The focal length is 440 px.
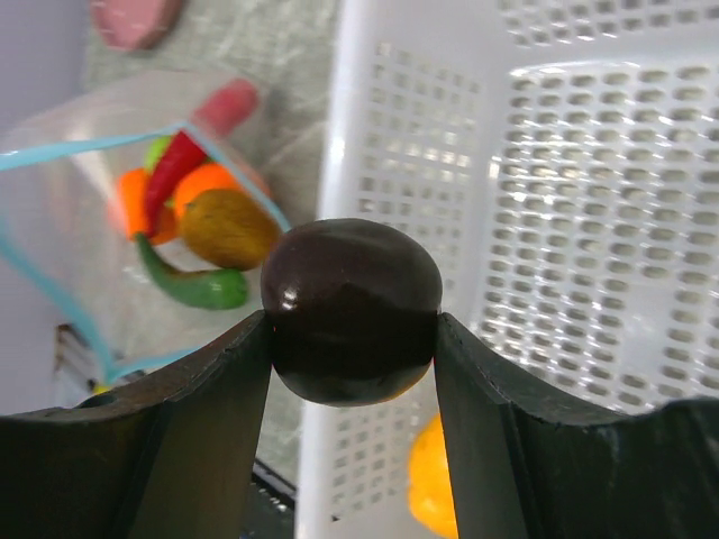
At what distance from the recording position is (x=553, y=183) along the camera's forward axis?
243 mm

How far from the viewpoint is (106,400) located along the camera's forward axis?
0.08 metres

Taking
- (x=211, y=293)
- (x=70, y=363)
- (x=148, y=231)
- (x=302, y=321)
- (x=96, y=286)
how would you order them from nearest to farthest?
(x=302, y=321) → (x=211, y=293) → (x=148, y=231) → (x=96, y=286) → (x=70, y=363)

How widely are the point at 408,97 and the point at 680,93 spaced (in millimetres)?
129

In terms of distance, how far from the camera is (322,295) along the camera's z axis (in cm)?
12.8

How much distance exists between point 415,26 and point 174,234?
0.31 meters

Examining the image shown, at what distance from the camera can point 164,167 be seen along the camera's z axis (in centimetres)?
34.9

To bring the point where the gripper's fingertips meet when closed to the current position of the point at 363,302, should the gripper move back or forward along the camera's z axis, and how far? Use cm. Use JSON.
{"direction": "back", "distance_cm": 2.1}

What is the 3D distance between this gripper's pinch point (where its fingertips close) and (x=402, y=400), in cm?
12.6

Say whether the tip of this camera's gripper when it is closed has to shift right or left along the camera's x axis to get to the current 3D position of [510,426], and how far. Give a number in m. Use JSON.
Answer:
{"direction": "right", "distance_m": 0.027}

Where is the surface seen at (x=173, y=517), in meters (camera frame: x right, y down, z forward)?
(-0.034, 0.043, 0.075)

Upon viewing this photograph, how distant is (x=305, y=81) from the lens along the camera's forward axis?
356 mm

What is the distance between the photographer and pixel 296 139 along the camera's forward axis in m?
0.36

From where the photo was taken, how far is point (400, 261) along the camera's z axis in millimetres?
134

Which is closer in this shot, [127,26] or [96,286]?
[127,26]

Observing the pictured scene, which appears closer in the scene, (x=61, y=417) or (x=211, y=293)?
(x=61, y=417)

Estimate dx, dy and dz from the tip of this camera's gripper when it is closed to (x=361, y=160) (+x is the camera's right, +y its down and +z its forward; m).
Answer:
(0.002, -0.069, 0.058)

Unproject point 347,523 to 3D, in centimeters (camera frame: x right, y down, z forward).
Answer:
(-1.2, 14.5, 24.7)

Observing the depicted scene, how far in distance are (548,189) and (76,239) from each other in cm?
65.9

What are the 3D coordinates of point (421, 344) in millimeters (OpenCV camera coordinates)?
(17, 24, 137)

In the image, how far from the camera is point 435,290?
0.14 m

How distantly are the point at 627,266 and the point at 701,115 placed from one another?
0.08 m

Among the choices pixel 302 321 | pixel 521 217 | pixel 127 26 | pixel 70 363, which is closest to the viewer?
pixel 302 321

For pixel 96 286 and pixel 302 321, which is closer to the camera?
pixel 302 321

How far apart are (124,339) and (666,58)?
0.61m

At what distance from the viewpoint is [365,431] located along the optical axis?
24.3cm

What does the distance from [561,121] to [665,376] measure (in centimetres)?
14.2
